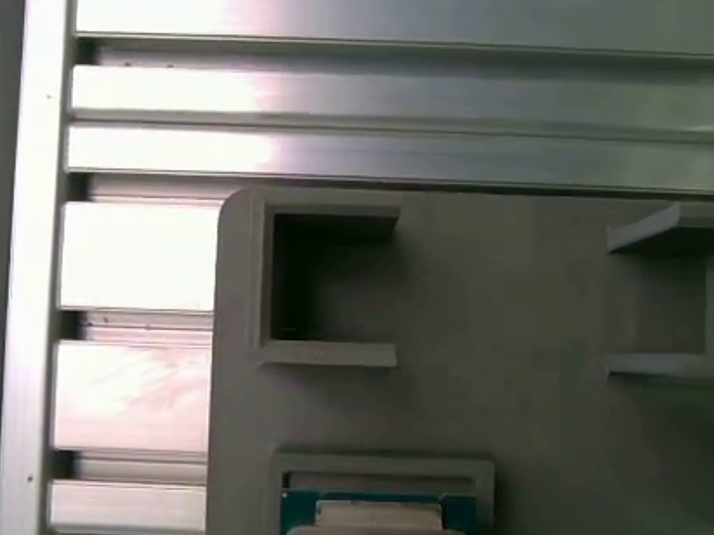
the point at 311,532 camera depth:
14.8 cm.
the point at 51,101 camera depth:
20.0 cm.
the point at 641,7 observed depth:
20.7 cm.
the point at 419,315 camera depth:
19.0 cm.
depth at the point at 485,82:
20.5 cm.
